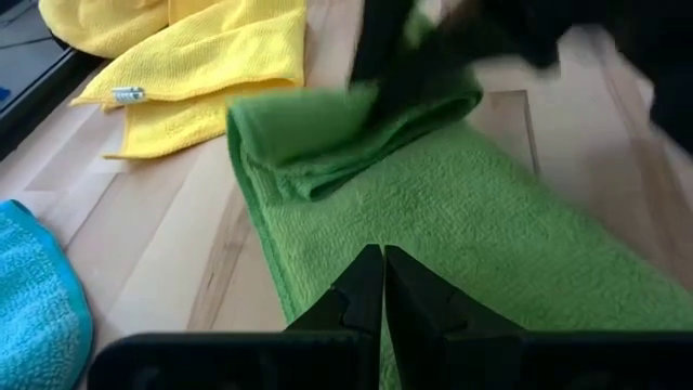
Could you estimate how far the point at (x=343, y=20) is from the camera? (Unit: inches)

10.2 in.

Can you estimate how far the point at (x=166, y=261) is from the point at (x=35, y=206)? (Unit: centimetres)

12.6 cm.

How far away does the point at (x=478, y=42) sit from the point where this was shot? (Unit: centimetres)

9.8 cm.

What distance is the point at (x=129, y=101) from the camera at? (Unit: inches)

9.0 in.

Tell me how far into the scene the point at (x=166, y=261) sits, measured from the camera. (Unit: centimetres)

16.1 cm.

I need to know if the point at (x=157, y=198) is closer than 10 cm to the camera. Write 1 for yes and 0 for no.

0

